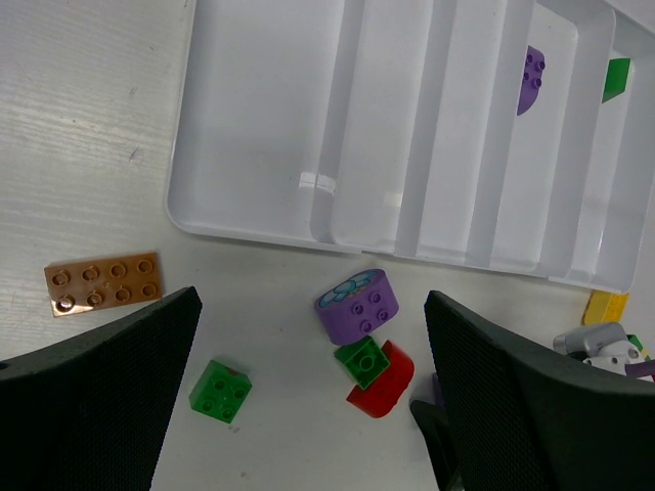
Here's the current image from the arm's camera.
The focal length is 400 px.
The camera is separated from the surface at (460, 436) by 112 millimetres.
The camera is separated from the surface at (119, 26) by 247 millimetres.
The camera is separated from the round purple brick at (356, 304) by 290 millimetres.
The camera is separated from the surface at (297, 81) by 294 millimetres.
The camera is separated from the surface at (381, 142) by 326 millimetres.
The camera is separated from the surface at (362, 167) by 321 millimetres.
